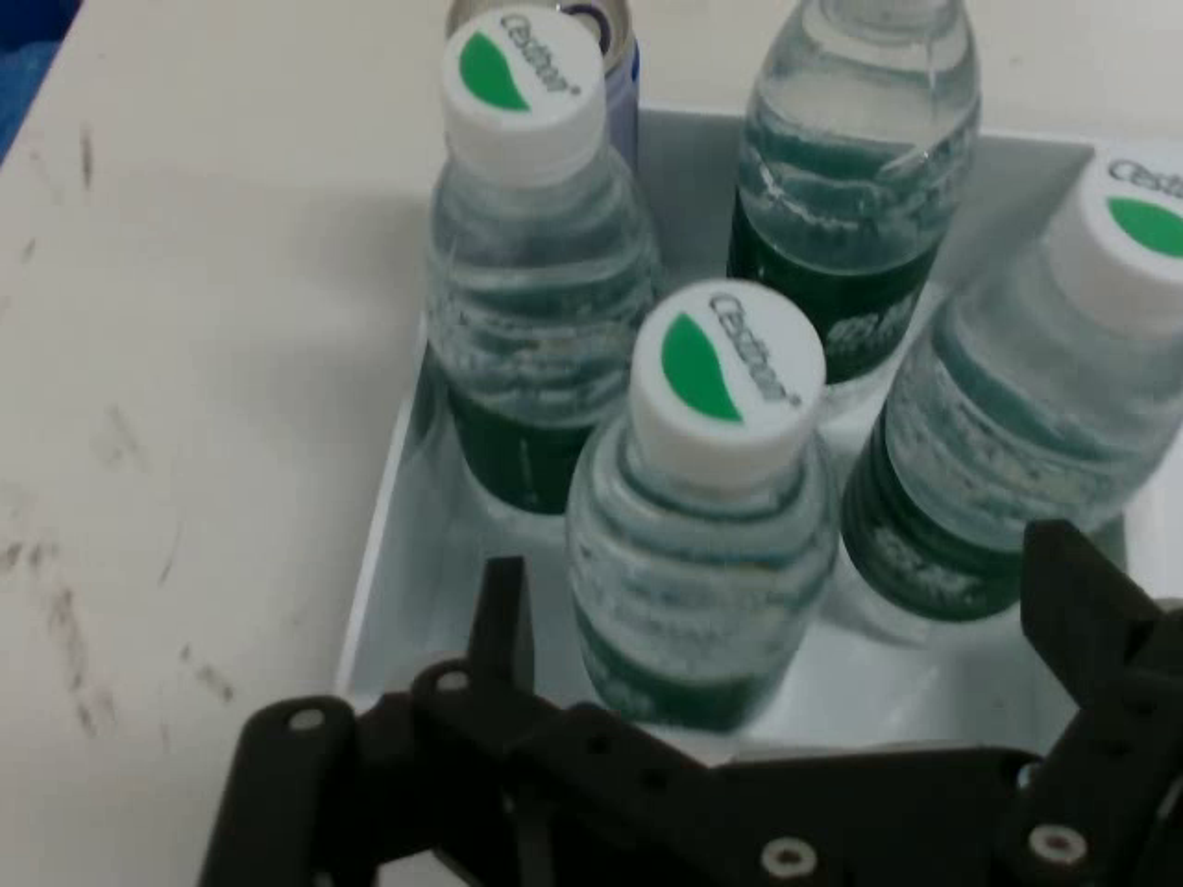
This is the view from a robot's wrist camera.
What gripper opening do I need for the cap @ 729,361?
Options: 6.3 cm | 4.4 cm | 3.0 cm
3.0 cm
